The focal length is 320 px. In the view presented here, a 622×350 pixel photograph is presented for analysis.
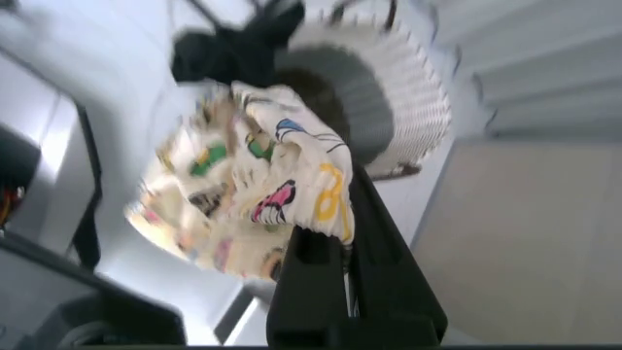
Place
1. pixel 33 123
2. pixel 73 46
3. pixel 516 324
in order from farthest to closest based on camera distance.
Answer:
pixel 516 324 → pixel 73 46 → pixel 33 123

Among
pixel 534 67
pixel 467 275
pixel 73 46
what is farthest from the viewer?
pixel 534 67

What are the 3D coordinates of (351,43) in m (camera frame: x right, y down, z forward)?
(0.095, -0.294, 0.695)

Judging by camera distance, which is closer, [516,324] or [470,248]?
[516,324]

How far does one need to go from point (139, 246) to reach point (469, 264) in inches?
41.32

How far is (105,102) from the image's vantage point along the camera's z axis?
756 millimetres

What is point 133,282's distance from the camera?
0.798 m

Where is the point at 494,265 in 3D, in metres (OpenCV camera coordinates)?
(0.620, 0.300, 1.039)

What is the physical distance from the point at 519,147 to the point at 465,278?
1.868 ft

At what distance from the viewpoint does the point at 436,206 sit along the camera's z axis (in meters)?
1.320

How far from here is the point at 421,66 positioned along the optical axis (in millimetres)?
691

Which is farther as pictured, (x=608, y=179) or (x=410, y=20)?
(x=410, y=20)

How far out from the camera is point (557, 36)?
109.2 centimetres

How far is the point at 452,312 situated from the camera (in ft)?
3.458

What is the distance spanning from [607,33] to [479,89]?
0.538m

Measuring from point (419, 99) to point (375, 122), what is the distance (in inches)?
5.75

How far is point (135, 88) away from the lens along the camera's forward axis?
2.586 feet

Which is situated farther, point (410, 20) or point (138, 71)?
point (410, 20)

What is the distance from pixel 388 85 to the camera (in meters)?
0.786

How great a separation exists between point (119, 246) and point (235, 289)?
0.340 metres

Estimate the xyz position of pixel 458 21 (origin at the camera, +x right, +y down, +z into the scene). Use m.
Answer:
(0.601, -0.618, 1.246)

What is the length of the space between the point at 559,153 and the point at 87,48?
1483 millimetres

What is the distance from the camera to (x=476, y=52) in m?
1.340
